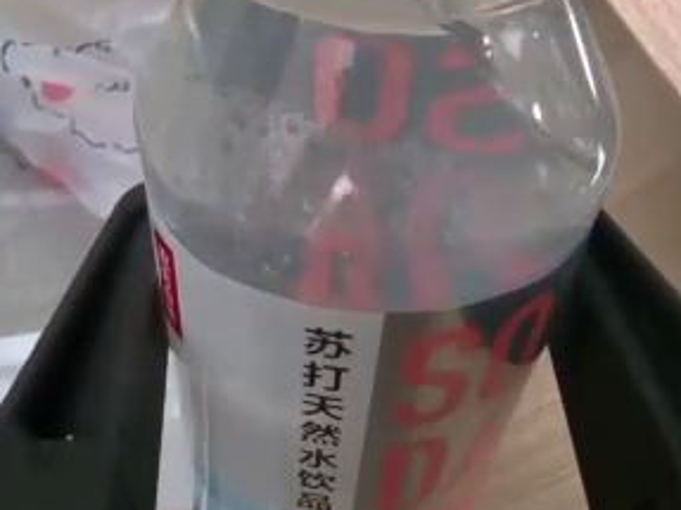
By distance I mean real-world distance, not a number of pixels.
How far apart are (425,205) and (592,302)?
0.102 feet

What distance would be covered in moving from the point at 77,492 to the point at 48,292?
10.34 inches

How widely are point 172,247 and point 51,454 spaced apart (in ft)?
0.093

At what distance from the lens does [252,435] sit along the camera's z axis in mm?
108

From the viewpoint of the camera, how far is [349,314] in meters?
0.086

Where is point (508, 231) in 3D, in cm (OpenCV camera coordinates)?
(1.8, -0.3, 8.4)

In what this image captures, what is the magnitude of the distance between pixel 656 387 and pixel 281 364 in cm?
4.2

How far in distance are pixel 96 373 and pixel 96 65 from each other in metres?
0.263

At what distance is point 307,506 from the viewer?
4.52 inches

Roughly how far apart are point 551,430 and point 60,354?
1.161 feet

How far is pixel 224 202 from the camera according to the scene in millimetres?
84

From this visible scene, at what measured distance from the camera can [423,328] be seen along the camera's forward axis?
0.088 metres

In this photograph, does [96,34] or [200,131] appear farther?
[96,34]

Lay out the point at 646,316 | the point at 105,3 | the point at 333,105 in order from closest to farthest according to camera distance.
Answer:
the point at 333,105, the point at 646,316, the point at 105,3

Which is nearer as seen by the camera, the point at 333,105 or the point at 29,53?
the point at 333,105

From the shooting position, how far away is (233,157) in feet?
0.267

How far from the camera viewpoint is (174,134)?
8.4 cm

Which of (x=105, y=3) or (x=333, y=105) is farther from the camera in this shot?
(x=105, y=3)

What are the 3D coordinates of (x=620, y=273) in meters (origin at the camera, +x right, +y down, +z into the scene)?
(0.036, 0.002, 0.103)

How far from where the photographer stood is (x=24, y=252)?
1.053ft

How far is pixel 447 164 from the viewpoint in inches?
3.09

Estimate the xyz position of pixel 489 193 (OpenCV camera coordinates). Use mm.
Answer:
(15, -6, 81)

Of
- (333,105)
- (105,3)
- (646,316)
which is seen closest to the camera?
(333,105)
